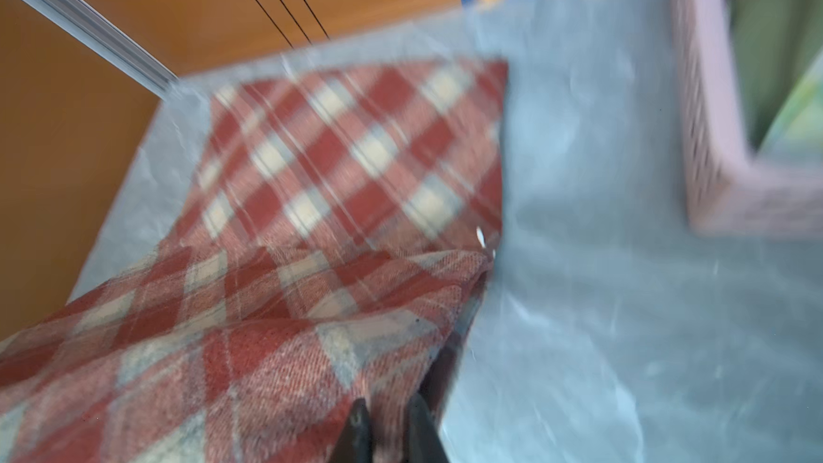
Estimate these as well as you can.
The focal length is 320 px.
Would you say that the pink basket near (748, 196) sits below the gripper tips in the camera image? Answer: no
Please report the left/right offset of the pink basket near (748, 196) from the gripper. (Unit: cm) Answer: right: 17.0
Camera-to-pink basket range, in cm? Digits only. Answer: 14.7
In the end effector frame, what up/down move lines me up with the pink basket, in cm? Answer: up: 3.5
